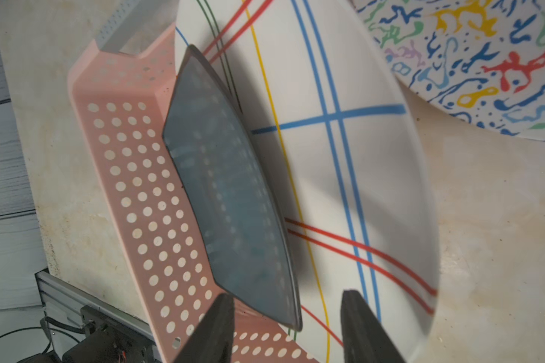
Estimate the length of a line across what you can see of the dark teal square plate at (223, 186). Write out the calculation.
Physical size ≈ 15.4 cm
Opposite edges: (182, 67), (274, 320)
Apparent size = √((274 − 182)² + (320 − 67)²) = 269 px
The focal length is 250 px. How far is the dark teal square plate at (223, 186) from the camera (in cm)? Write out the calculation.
Depth = focal length × physical size / apparent size = 250 × 15.4 / 269 = 14.3 cm
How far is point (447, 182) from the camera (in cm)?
17.0
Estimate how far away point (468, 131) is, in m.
0.16
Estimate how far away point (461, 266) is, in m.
0.17
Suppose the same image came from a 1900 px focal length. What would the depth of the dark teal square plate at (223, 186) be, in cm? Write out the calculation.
Depth = focal length × physical size / apparent size = 1900 × 15.4 / 269 = 108.8 cm
